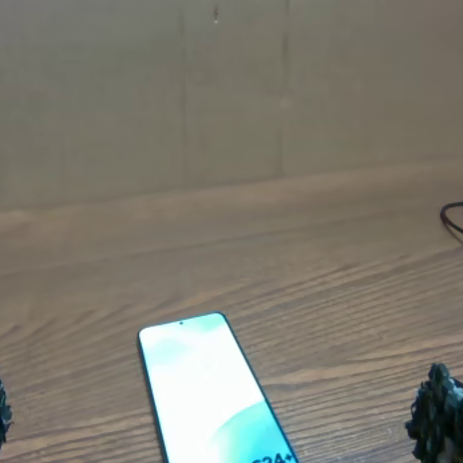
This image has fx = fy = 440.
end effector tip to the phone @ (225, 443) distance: 193mm.
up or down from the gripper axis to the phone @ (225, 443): Down.
